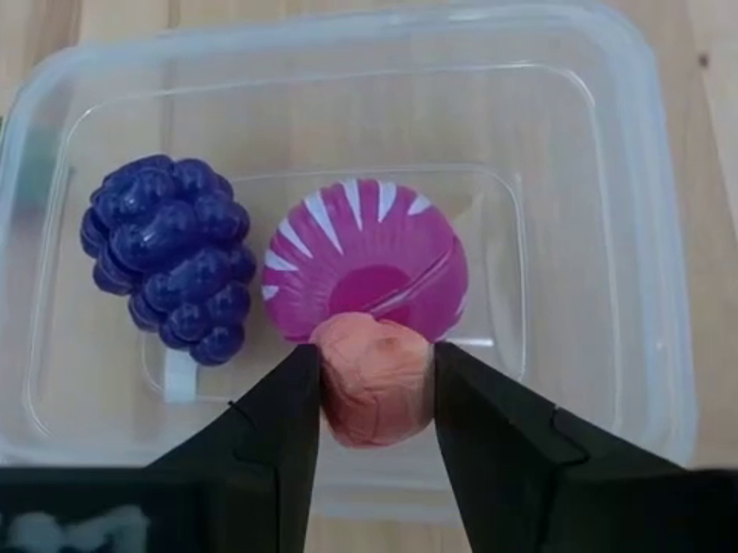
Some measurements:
[request] From where this photo was taken, how far away is the point at [202, 331]? Answer in inches. Roughly is fine.
[reply] 5 inches
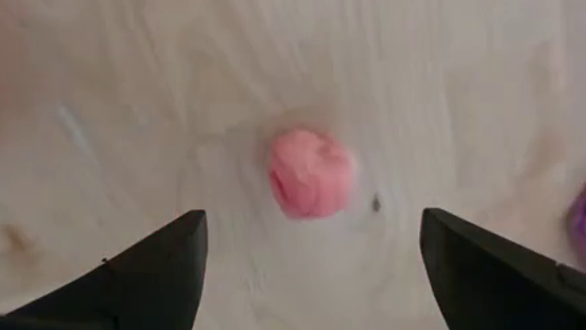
[request] From where this photo was taken, how far away is the point at [287, 146]? Answer in inches. Roughly is fine.
[reply] 6 inches
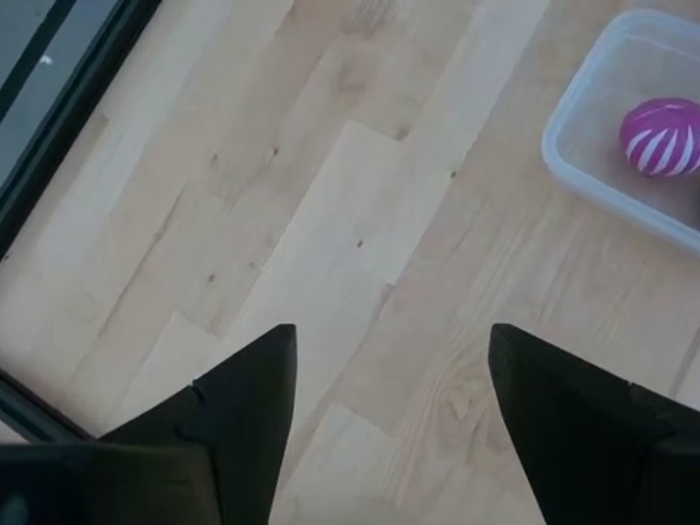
[request] From where this photo was taken, how far away is the point at [470, 439]? Answer in inches. Roughly is fine.
[reply] 12 inches
